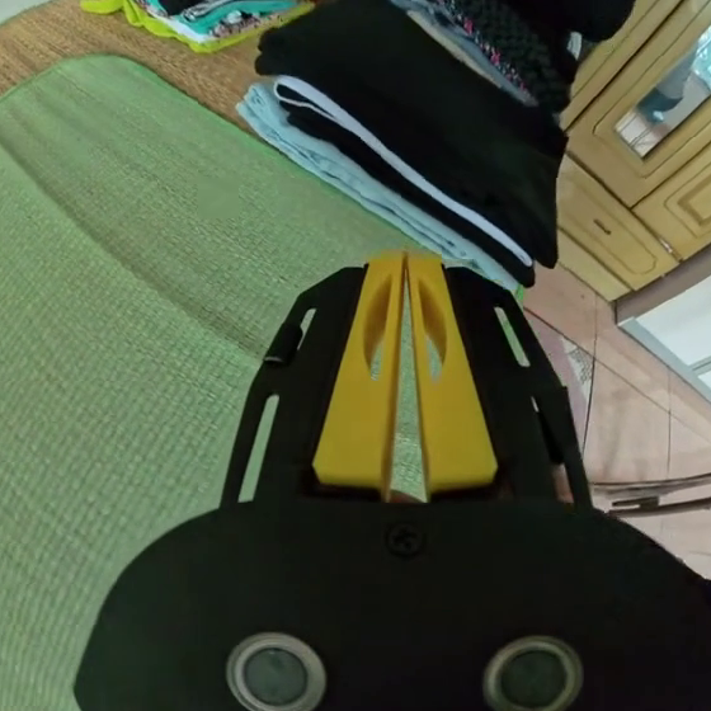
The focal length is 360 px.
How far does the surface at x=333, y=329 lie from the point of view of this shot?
That's 3.7 inches.

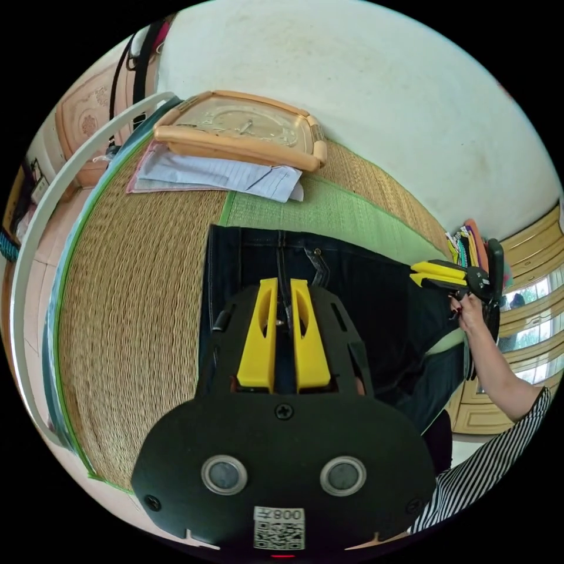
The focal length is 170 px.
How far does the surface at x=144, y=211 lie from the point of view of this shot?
That's 7.6 inches.

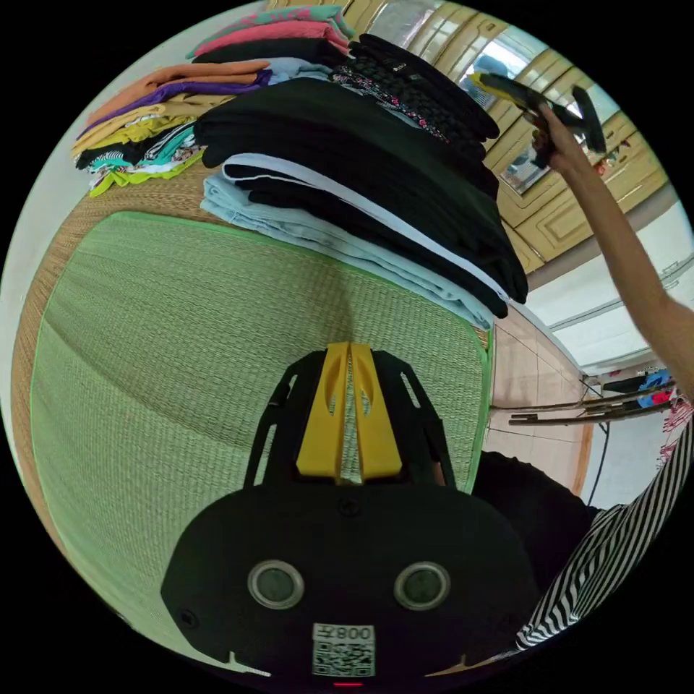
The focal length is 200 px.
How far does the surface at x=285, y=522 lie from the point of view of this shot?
That's 1.7 inches.

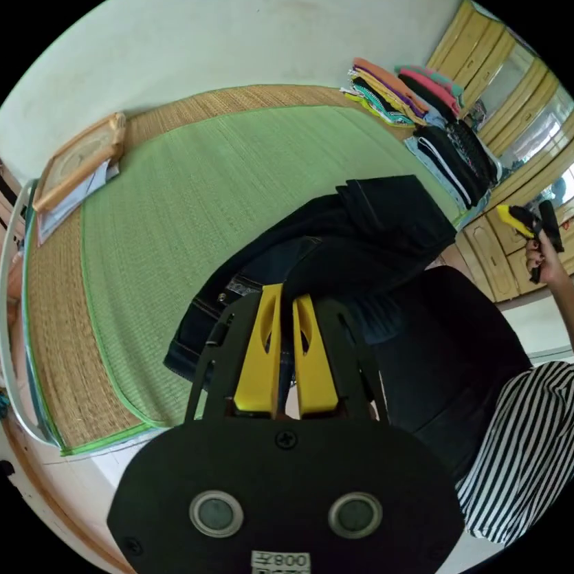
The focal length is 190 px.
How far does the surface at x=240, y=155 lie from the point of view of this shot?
That's 17.1 inches.

